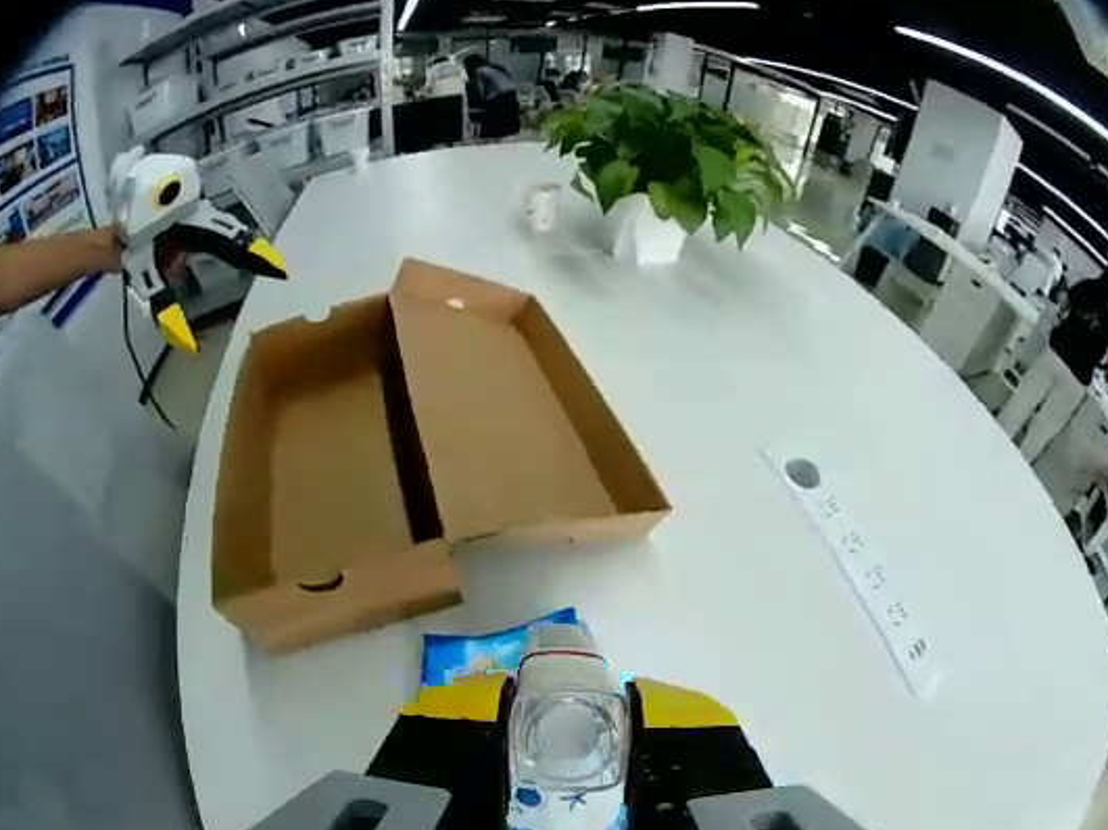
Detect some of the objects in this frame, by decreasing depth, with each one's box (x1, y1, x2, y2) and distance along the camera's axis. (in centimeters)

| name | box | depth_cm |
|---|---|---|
| gray chair | [225, 152, 296, 238] | 70.9 |
| white cup | [526, 184, 561, 234] | 67.1 |
| green potted plant | [540, 83, 791, 265] | 48.7 |
| open cardboard box | [213, 261, 670, 653] | 37.2 |
| white power strip | [762, 446, 939, 699] | 35.5 |
| blue plastic packet | [421, 607, 578, 686] | 22.9 |

